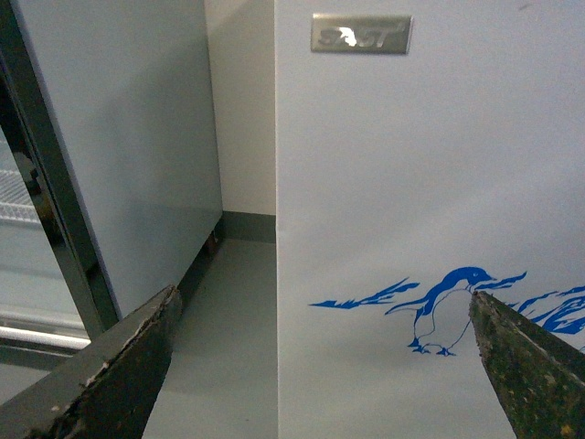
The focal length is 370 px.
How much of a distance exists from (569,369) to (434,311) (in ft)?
0.955

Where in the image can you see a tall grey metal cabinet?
(120, 155)

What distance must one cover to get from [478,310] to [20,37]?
0.508 metres

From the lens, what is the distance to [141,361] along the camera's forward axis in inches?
3.08

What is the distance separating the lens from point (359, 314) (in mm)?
358

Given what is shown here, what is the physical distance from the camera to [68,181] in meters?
0.486

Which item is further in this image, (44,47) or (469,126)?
(44,47)

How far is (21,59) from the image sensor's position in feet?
1.304

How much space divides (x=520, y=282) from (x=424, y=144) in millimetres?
155

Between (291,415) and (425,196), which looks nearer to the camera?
(425,196)

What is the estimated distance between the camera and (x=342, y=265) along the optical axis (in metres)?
0.329

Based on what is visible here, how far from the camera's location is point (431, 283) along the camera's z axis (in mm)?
326

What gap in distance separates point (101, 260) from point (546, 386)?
61.4 cm

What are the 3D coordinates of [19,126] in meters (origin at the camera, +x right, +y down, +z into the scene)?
(-0.313, -0.113, 0.415)

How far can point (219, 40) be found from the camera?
2.928ft

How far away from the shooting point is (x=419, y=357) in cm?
38.0

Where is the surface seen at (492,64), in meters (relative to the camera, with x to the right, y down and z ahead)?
(0.127, -0.102, 0.230)

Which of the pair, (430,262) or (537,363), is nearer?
(537,363)
